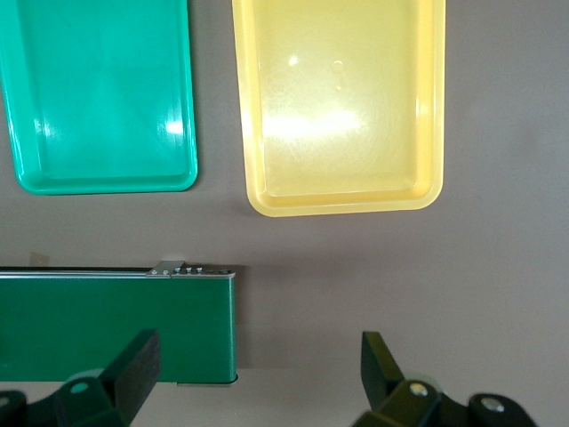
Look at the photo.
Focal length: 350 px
Where is the yellow tray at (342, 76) left-right relative to the gripper fingers, and how far, in metres? Roughly is fine. Reply in plain English.
=> Approximately 0.09 metres right.
Going 0.8 metres along the direction the fingers point: short of the yellow tray still? (yes/no)
=> no
Operator here: in the gripper camera, should I jog up or down to aim at the yellow tray? Reply in plain English.
=> The gripper should go up.
